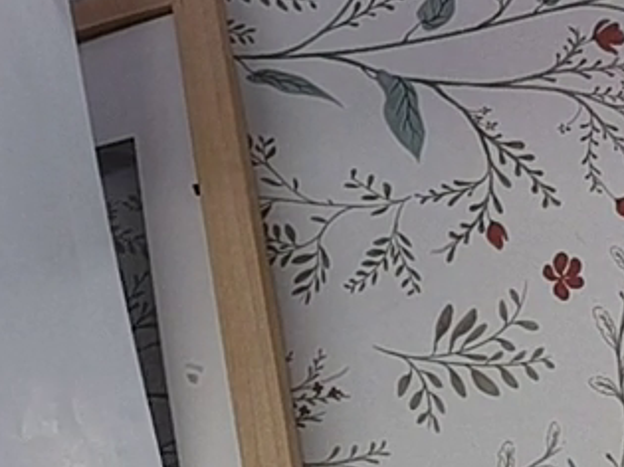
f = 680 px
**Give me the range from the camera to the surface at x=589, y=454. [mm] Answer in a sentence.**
Seen from the camera, the surface at x=589, y=454 lies at a depth of 237 mm.

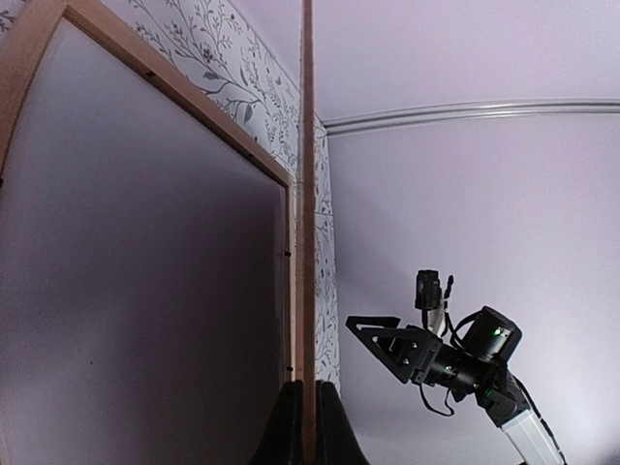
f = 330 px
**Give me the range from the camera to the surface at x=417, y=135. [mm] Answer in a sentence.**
Seen from the camera, the surface at x=417, y=135 lies at a depth of 718 mm.

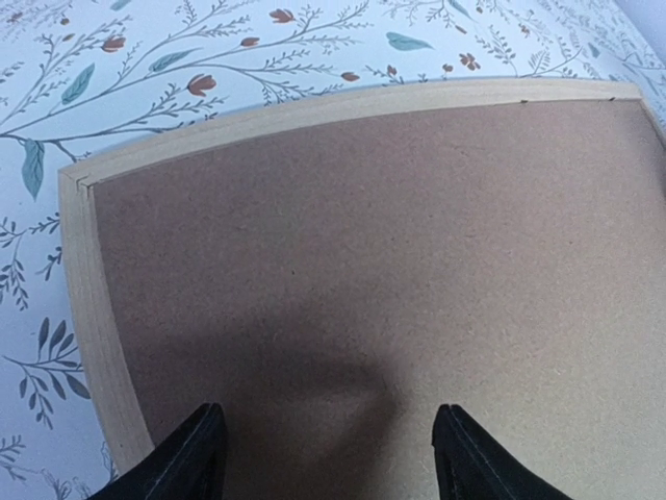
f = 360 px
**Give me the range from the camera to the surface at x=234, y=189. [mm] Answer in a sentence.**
Seen from the camera, the surface at x=234, y=189 lies at a depth of 139 mm.

